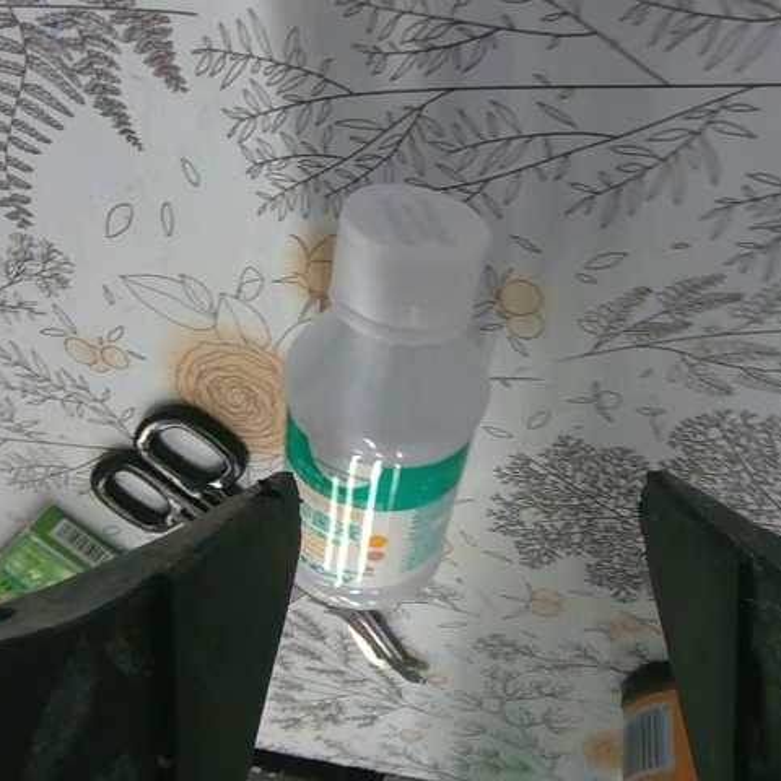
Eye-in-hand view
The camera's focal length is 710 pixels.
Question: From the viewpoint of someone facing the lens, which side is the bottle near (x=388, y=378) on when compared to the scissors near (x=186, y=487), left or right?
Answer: left

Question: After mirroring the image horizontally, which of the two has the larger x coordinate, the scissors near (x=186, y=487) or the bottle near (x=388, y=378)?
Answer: the scissors

